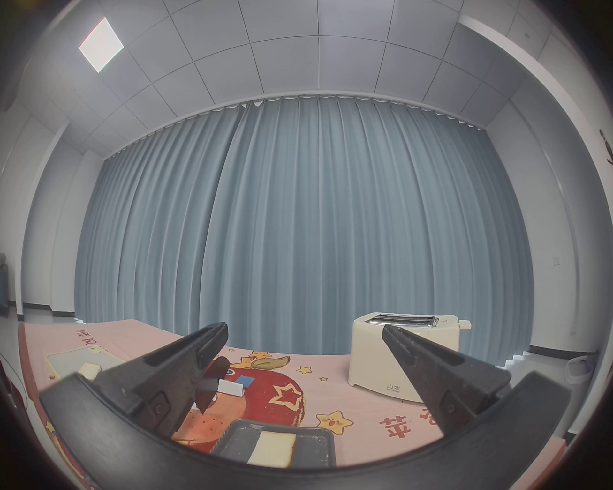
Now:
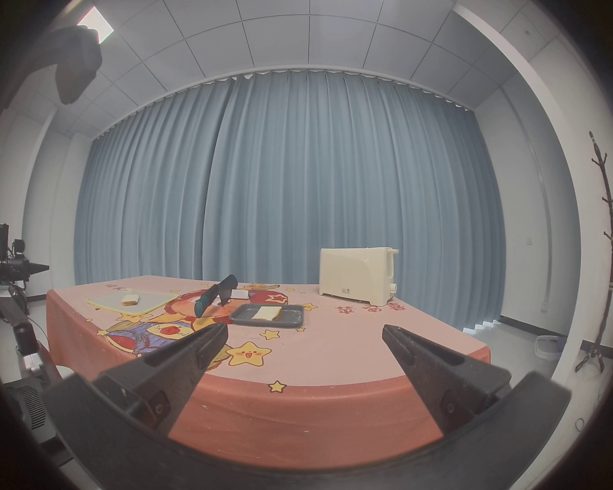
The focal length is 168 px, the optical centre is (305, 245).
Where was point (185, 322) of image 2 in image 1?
hidden
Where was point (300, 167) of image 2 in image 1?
[314, 199]
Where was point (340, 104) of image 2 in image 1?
[354, 130]
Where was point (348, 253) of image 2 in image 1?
hidden
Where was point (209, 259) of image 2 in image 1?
[208, 302]
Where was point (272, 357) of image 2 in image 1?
out of view
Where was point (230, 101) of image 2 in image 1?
[238, 128]
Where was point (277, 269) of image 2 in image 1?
[286, 319]
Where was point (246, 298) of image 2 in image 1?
[240, 394]
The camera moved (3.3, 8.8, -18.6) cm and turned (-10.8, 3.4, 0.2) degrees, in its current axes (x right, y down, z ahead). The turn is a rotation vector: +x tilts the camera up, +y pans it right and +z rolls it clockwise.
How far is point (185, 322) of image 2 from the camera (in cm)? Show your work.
Same point in image 1: hidden, so can't triangulate
Depth ≈ 28.3 cm
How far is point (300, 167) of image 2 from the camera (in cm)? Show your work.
Same point in image 1: (314, 199)
Lens distortion: small
Corrected for the turn = (314, 199) rotated by (10.8, -3.4, -0.2) degrees = (304, 163)
Disparity in x = 304 - 300 = 4 px, too small to triangulate
Depth ≈ 124.9 cm
